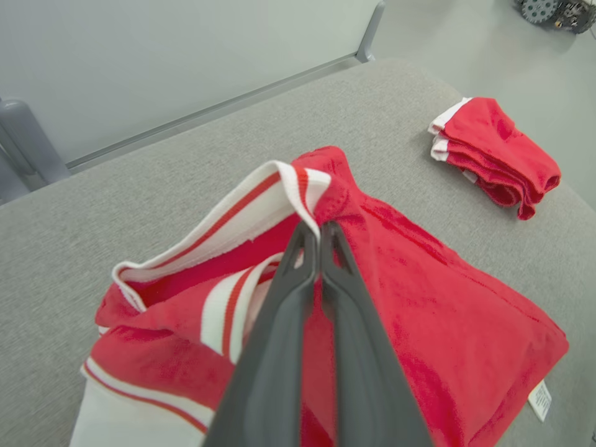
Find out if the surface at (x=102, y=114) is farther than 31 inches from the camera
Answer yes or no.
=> no
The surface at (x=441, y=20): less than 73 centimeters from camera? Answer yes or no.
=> no
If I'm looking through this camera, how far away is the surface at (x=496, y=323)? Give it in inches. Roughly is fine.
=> 10 inches
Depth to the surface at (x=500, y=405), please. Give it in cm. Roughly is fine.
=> 23 centimeters
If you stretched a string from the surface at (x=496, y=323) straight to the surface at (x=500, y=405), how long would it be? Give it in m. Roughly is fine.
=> 0.07 meters
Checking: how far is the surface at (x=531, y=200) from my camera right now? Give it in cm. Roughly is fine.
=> 33 centimeters
